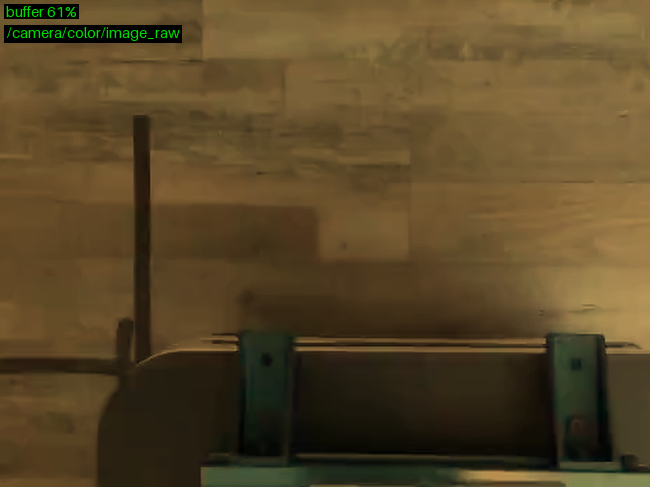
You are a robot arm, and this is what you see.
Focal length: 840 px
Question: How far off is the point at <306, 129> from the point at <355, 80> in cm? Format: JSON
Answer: {"estimate_cm": 8.1}

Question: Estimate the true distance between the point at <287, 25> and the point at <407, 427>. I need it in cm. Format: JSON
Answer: {"estimate_cm": 54.2}

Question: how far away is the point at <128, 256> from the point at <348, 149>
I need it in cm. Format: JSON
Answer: {"estimate_cm": 28.7}

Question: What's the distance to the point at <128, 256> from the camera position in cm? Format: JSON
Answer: {"estimate_cm": 100.5}

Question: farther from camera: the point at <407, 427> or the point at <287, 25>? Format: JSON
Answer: {"estimate": "point at <287, 25>"}

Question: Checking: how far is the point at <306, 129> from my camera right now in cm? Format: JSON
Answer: {"estimate_cm": 99.0}

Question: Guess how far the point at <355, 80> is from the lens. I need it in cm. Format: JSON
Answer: {"estimate_cm": 98.6}

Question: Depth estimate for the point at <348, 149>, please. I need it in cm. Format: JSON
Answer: {"estimate_cm": 98.7}

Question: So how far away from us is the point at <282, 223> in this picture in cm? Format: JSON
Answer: {"estimate_cm": 99.3}

